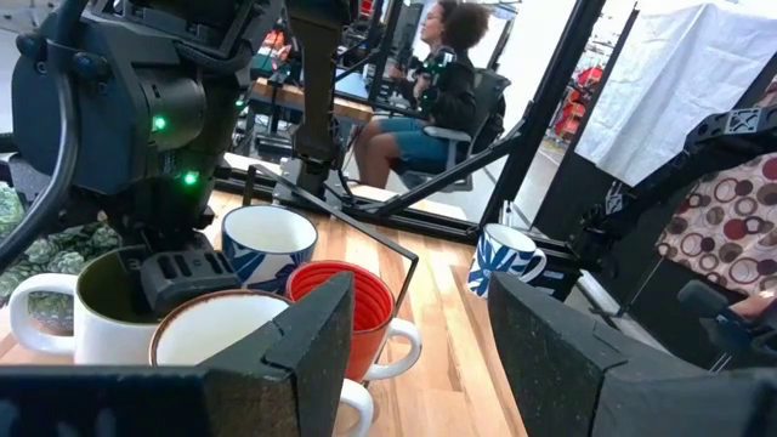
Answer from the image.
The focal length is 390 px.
Q1. Move the jaws to point at the white mug near (x=225, y=315): how far each way?
a: 0.12 m left, 0.09 m down b: 0.12 m left, 0.09 m up c: 0.12 m right, 0.09 m down d: 0.12 m right, 0.09 m up
A1. a

Q2. I need the distance from the fingertips to the handle near (x=52, y=283).
a: 0.16 m b: 0.52 m c: 0.29 m
A2. c

Q3. Along the gripper's pointing direction, would the white mug near (x=225, y=315) lie beyond a 0.28 m advance?
a: No b: Yes
A3. a

